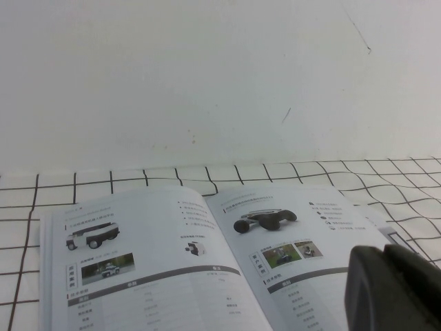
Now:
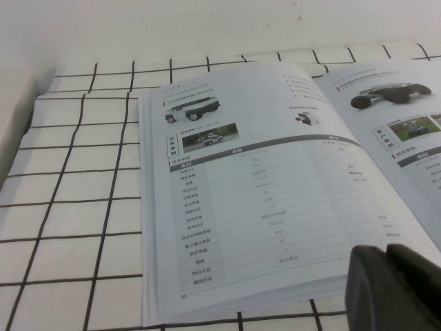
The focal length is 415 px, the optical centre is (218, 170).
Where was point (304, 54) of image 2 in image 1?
[198, 171]
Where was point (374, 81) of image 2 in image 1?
[253, 206]
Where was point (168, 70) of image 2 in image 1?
[72, 186]
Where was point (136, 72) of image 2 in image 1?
[39, 187]
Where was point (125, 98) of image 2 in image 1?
[26, 220]
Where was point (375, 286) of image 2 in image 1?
on the gripper
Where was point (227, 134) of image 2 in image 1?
[123, 265]
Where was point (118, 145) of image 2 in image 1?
[17, 274]
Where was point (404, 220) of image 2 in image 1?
out of view
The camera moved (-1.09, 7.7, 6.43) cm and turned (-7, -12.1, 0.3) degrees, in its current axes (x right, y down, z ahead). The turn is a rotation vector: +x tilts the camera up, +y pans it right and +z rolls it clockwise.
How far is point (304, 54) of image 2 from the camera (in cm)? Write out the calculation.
In image 1: (198, 171)
Lens distortion: small
Without the rotation = (198, 171) rotated by (7, 12.1, -0.3) degrees = (286, 119)
Parallax in y = 119 − 54 = 65 px
Pixels from centre = 119 − 170 = -51 px
Depth = (focal length × move down − pixels from centre × move ahead) / parallax = (415 × 7.7 − (-51) × 6.43) / 65 = (3195.5 − (-327.93)) / 65 = 3523.43 / 65 = 54.2 cm
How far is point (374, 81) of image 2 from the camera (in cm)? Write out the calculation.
In image 1: (253, 206)
Lens distortion: small
Without the rotation = (253, 206) rotated by (7, 12.1, -0.3) degrees = (344, 155)
Parallax in y = 155 − 81 = 74 px
Pixels from centre = 155 − 170 = -15 px
Depth = (focal length × move down − pixels from centre × move ahead) / parallax = (415 × 7.7 − (-15) × 6.43) / 74 = (3195.5 − (-96.45)) / 74 = 3291.95 / 74 = 44.5 cm
